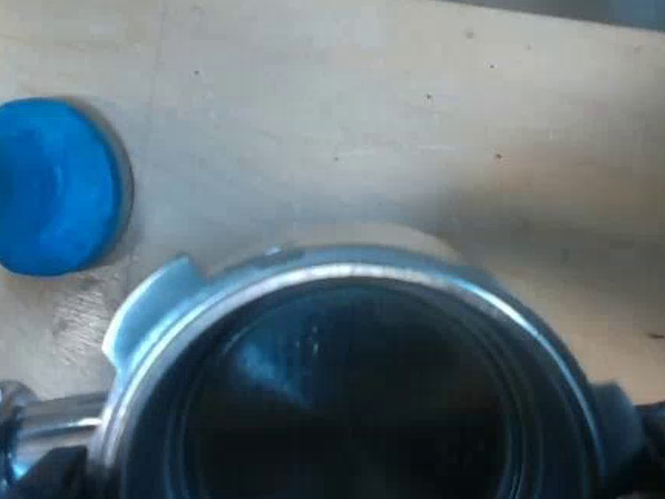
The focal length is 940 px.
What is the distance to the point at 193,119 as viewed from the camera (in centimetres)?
26.6

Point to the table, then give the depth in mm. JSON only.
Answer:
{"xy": [460, 158], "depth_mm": 241}

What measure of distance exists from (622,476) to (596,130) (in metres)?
0.140

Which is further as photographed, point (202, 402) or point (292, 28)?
point (292, 28)

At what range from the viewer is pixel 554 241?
9.20 inches

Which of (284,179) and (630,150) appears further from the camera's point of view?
(284,179)

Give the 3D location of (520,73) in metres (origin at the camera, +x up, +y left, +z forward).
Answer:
(0.044, -0.047, 0.235)

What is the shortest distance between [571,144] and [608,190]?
0.048 feet

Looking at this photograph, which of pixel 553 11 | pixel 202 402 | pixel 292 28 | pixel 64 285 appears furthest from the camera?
pixel 64 285

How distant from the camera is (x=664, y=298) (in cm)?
22.5

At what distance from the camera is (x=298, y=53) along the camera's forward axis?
0.254m

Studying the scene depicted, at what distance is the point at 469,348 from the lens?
12.1cm

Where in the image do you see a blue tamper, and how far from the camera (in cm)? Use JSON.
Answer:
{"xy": [36, 189], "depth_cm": 24.9}

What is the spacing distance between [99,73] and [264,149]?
0.056 m

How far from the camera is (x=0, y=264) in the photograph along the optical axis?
277 mm

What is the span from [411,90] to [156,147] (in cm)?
7.5

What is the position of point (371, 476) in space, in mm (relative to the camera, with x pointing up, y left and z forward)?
(-30, -5, 122)

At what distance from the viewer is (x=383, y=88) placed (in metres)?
0.247

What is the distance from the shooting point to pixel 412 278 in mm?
104
